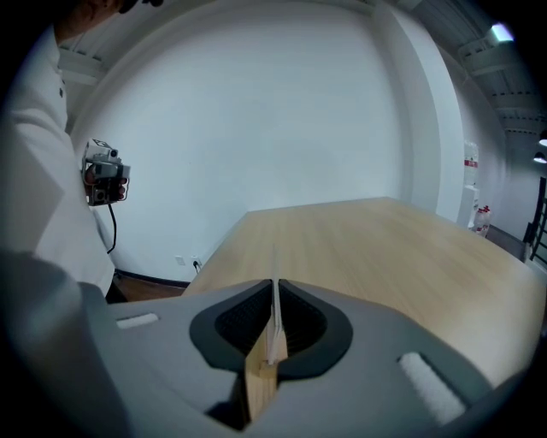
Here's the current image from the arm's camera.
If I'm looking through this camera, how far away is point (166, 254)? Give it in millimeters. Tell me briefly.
Point (166, 254) has a depth from the camera of 1105 millimeters.
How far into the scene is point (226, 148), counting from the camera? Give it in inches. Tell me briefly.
The depth of point (226, 148) is 28.1 inches.
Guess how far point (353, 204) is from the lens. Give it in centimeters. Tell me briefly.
Relative to the camera, point (353, 204) sits at a depth of 67.3 centimeters.
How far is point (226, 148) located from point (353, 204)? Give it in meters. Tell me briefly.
The vector from point (226, 148) to point (353, 204) has a length of 0.825 meters.
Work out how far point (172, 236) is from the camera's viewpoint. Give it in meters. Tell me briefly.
In this image, the depth of point (172, 236) is roughly 1.006 meters.
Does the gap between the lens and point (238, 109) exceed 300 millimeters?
Yep
